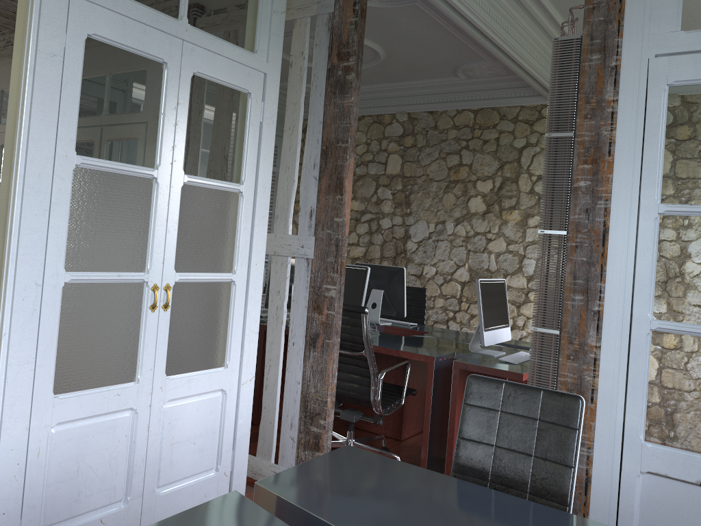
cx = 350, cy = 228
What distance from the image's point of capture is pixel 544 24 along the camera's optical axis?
4.15 metres

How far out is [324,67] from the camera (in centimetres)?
330

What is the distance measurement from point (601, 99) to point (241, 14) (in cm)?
167

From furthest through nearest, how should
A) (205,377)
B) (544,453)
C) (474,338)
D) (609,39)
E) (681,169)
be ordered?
(474,338) > (205,377) > (609,39) > (681,169) > (544,453)

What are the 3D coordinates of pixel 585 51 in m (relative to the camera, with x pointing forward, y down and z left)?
(2.43, -0.71, -0.94)

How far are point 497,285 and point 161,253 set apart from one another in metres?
2.34

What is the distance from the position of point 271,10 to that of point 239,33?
0.26m

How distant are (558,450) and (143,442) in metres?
1.65

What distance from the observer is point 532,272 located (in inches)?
215

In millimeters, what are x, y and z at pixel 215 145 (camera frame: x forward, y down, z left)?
(2791, -385, 622)

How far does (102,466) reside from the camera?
239 cm

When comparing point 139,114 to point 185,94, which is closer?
point 139,114

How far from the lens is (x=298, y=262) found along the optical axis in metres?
3.31

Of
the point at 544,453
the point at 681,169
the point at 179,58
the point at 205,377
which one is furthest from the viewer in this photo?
the point at 205,377

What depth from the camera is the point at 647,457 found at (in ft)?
7.28

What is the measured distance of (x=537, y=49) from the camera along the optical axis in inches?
175

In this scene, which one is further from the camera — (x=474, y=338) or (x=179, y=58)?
(x=474, y=338)

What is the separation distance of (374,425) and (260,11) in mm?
2976

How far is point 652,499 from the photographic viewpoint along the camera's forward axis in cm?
222

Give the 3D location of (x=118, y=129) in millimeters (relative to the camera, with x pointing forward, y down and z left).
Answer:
(2371, -388, 906)

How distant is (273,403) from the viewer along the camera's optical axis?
334 centimetres

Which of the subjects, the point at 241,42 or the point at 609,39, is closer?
the point at 609,39

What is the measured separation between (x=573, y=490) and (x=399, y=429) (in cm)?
243
